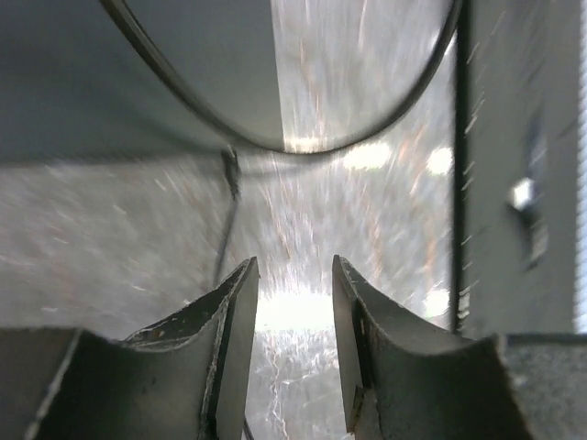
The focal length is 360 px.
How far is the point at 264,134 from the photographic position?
19.4cm

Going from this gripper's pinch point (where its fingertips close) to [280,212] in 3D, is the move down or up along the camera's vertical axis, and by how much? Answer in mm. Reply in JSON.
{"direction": "up", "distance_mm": 24}

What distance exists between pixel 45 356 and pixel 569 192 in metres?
0.351

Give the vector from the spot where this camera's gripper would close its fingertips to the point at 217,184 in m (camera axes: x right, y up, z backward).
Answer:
(-0.046, 0.040, -0.063)

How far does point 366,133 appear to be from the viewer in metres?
0.239

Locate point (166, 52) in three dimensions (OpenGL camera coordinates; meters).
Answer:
(-0.067, 0.085, -0.179)

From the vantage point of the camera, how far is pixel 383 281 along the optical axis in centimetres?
24.4

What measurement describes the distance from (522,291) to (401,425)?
0.266 metres

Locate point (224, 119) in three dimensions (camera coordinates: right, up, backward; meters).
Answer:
(-0.039, 0.053, -0.188)

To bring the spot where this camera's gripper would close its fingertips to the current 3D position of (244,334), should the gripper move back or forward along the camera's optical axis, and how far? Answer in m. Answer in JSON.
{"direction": "back", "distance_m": 0.043}

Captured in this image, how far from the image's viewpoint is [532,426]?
29mm

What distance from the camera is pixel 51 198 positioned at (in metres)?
0.188

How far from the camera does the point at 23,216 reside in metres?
0.184

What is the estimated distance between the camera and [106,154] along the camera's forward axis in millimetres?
173

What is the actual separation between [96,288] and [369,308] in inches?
6.45

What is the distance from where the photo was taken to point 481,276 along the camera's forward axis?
0.870ft

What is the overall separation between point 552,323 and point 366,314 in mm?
273

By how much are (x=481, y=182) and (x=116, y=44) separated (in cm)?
24.9

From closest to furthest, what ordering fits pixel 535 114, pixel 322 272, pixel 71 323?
pixel 71 323 < pixel 322 272 < pixel 535 114

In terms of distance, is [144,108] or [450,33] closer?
[144,108]

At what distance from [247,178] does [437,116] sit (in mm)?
144

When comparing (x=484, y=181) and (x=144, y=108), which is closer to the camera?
(x=144, y=108)

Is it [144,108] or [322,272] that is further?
[322,272]

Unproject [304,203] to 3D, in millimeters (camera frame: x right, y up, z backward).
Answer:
(4, 12, -228)

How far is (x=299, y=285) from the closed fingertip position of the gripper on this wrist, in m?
0.081

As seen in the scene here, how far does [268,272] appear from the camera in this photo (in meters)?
0.221

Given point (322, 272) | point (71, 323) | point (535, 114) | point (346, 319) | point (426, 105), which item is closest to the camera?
point (346, 319)
